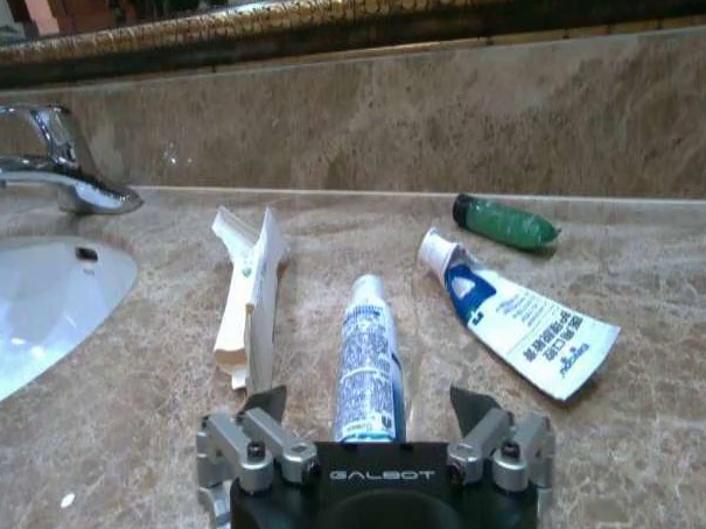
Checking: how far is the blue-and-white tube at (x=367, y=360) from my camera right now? 21.3 centimeters
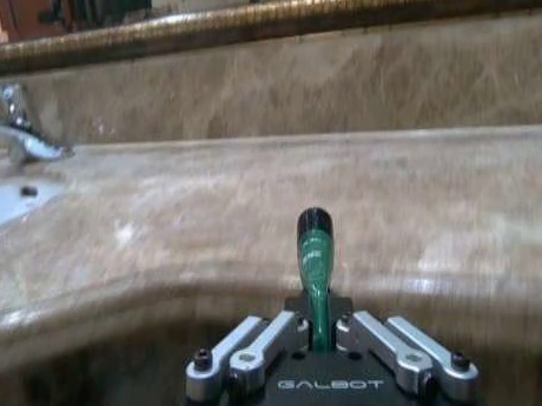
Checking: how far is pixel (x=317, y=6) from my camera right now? 60.4 centimeters
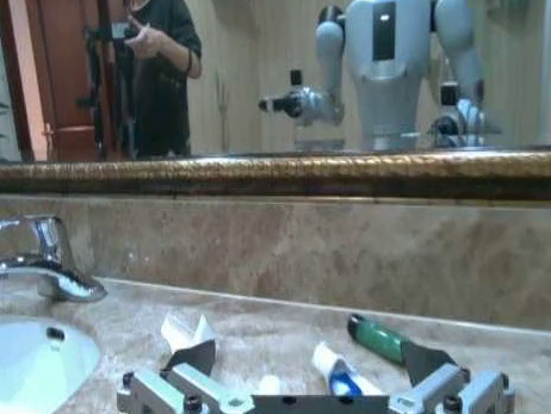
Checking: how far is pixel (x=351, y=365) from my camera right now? 46.6 centimeters
